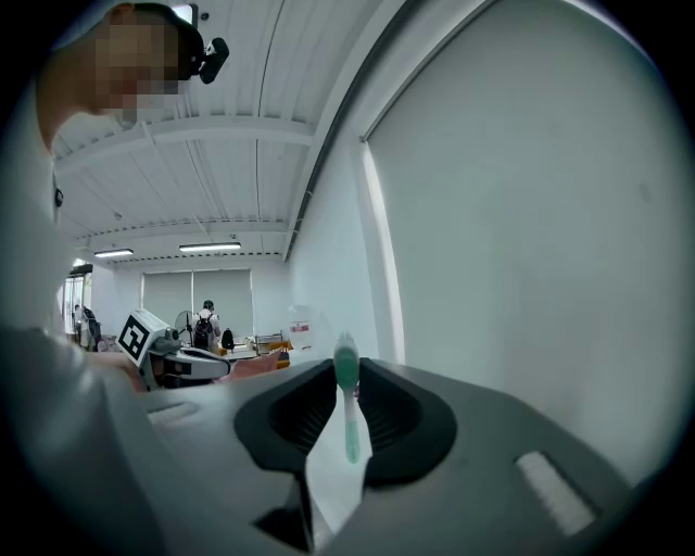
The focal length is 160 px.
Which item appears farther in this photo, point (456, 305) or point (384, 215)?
point (384, 215)

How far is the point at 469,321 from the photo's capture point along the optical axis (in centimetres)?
54.5

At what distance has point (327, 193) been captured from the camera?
4.814ft

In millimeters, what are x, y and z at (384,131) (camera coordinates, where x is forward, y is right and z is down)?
(912, 256, -1009)

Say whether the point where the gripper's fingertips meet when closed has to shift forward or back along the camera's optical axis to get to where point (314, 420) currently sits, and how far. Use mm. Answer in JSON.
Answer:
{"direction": "back", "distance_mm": 31}

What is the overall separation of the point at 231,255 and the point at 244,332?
90.48 inches

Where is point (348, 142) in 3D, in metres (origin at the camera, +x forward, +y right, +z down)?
(1.054, -0.002, -1.024)

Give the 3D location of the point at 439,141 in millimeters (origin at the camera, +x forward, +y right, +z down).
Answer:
(587, 431, -638)

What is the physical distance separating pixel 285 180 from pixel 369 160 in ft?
4.37

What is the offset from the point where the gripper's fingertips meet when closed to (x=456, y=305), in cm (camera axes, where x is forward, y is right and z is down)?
(49.3, 45.4, 7.0)

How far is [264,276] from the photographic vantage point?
461.4 cm

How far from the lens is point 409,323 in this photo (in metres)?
0.84

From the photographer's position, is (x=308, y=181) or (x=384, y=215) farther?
(x=308, y=181)

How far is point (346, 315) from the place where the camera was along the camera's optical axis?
45.61 inches

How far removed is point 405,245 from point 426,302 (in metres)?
0.32

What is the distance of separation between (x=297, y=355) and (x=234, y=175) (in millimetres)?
2221

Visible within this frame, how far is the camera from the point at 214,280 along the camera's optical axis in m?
4.03

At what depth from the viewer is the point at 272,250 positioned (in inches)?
176.00

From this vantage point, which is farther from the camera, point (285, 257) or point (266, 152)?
point (285, 257)

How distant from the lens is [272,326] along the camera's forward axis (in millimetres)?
4390

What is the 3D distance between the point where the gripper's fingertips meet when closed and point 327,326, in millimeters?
1543

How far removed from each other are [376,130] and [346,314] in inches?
55.06

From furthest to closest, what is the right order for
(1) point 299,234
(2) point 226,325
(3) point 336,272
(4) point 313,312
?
(2) point 226,325 > (1) point 299,234 > (4) point 313,312 > (3) point 336,272

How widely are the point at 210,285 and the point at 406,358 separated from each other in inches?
211.36

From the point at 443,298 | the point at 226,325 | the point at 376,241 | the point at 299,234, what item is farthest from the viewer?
the point at 226,325

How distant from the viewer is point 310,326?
167.9cm

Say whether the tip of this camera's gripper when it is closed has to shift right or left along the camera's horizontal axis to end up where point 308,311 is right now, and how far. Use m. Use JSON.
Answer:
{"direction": "left", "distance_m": 0.420}
